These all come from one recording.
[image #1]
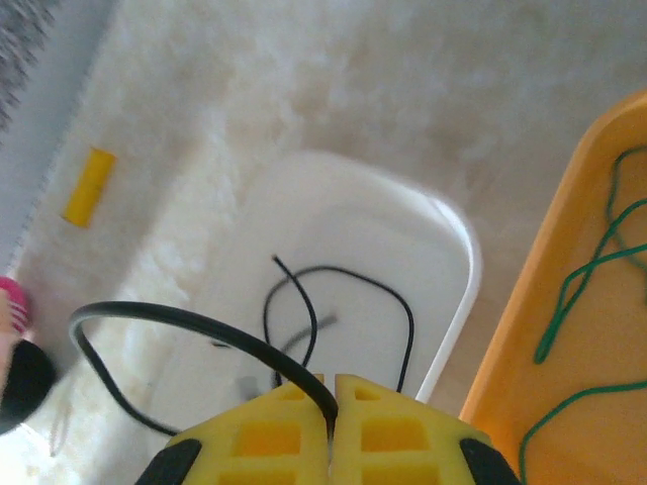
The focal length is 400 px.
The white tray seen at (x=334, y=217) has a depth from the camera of 31.4 centimeters.
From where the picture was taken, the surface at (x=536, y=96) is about 27.2 centimeters away.
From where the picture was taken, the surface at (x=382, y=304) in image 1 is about 28.5 centimeters away.
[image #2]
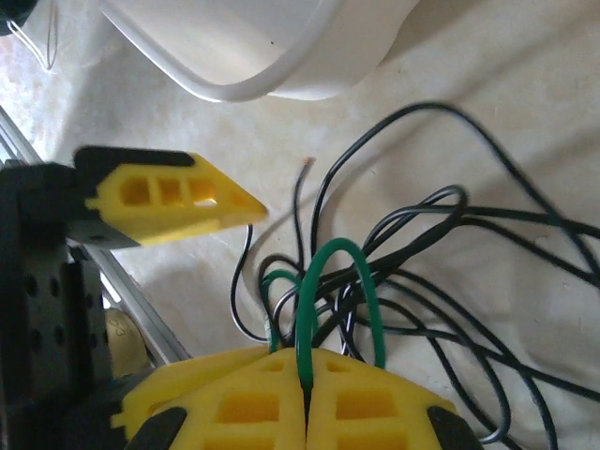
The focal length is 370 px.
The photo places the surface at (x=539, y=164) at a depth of 13.1 centimeters.
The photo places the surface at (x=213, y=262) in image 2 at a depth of 23.8 centimeters.
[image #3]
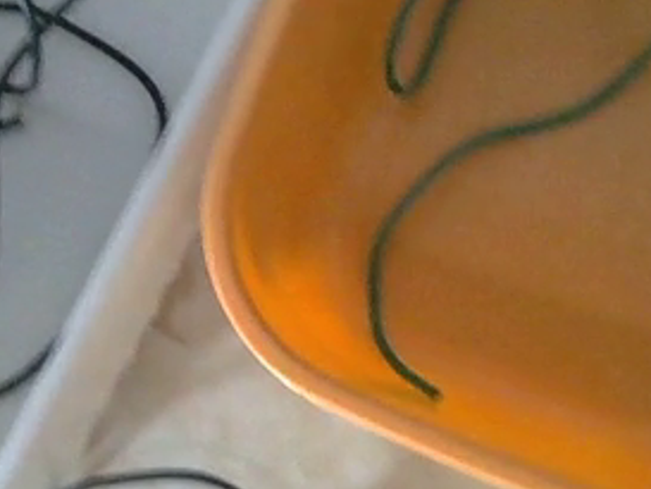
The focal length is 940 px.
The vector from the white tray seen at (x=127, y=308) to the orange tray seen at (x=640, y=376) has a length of 14.0 centimeters.
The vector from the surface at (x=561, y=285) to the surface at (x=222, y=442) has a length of 10.9 centimeters.
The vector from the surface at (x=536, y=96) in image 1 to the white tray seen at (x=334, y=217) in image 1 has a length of 16.6 centimeters.
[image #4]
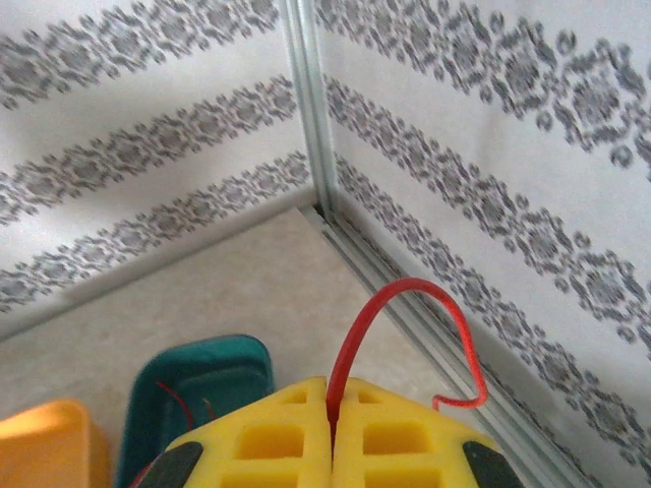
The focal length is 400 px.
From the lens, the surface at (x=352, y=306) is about 57.7 centimeters away.
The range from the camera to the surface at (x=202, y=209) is 66.8 centimeters.
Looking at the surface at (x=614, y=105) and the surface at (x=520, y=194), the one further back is the surface at (x=520, y=194).
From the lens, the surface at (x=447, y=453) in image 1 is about 6.0 centimeters away.
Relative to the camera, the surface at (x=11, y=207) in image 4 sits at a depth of 52.7 centimeters.
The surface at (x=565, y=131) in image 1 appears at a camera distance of 25.9 centimeters.
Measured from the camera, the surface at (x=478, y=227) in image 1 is 27.0 centimeters away.
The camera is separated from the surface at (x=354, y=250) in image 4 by 67.6 centimeters.
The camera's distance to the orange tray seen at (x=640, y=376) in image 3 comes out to 25.7 centimeters.
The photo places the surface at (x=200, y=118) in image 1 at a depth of 40.8 centimeters.
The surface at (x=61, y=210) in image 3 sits 30.3 centimeters from the camera.
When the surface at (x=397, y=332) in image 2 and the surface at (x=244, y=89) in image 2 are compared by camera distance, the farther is the surface at (x=397, y=332) in image 2.
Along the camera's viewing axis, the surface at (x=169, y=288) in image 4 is 64.5 centimeters out.
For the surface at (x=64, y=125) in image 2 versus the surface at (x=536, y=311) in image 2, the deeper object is the surface at (x=64, y=125) in image 2.
